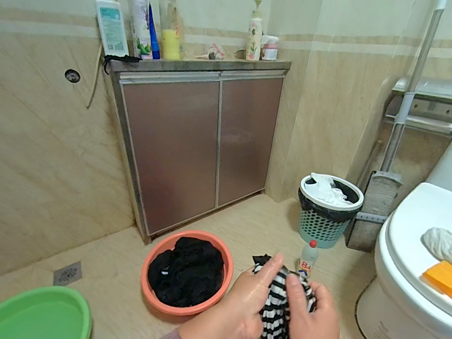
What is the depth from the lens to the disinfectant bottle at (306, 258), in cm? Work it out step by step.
Edge pixels: (315, 240), (300, 274)
Real size across the view ~ 15.6 cm
Size in pixels = sqrt((315 - 300)**2 + (274 - 240)**2) = 37 px
Focal length ~ 210 px
Distance = focal length * real size / size in pixels = 210 * 15.6 / 37 = 88.5 cm
